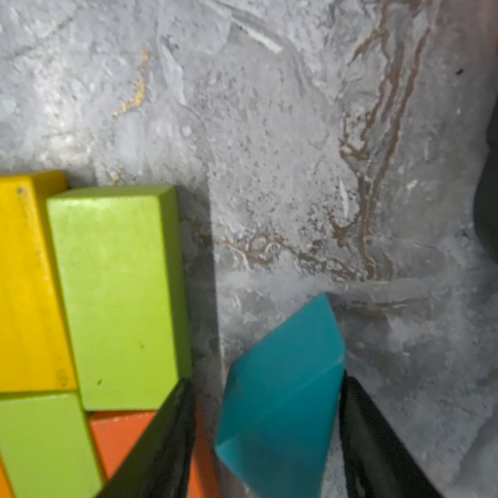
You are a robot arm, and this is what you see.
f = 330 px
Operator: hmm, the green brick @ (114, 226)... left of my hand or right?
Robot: Should be left.
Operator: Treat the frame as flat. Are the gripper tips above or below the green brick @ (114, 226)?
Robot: The gripper tips appear below the green brick @ (114, 226) in the frame.
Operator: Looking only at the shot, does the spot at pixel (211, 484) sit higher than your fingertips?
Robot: No.
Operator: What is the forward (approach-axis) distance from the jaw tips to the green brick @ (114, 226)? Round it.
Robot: 1 centimeter more.
